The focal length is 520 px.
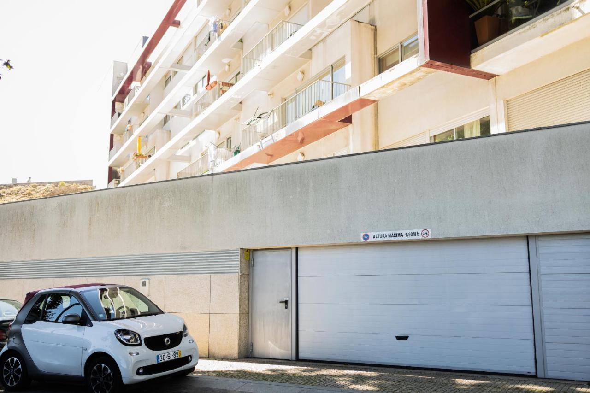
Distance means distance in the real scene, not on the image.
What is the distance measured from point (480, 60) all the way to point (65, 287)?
978cm

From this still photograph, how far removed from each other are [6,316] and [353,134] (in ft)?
34.6

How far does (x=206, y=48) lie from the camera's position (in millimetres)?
27453

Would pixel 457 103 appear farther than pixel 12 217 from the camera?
No

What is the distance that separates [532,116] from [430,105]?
3.08m

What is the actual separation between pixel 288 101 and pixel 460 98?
26.8 feet

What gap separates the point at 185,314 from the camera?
40.8 feet

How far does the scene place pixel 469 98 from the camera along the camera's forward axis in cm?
1302

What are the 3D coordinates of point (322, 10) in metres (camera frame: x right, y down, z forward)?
(0.86, -5.83, 16.31)

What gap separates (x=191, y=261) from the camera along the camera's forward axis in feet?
41.5

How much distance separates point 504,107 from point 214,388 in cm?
885

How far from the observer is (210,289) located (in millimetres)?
12203

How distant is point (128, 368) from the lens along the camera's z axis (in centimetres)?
764

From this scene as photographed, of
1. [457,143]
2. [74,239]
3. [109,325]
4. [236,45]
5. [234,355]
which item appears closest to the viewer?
[109,325]

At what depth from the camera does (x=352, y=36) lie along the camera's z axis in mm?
16141

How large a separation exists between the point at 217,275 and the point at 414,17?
354 inches

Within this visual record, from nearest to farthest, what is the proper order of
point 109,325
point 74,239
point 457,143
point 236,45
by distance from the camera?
point 109,325 < point 457,143 < point 74,239 < point 236,45

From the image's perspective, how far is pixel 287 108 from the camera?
20000 mm

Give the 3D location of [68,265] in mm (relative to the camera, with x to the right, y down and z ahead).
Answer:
(-6397, 1943, 14742)

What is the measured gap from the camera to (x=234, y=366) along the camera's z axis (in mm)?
10578

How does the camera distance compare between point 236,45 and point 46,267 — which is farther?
point 236,45

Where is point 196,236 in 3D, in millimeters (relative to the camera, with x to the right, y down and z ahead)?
(-2402, 974, 12656)

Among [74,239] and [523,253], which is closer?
[523,253]
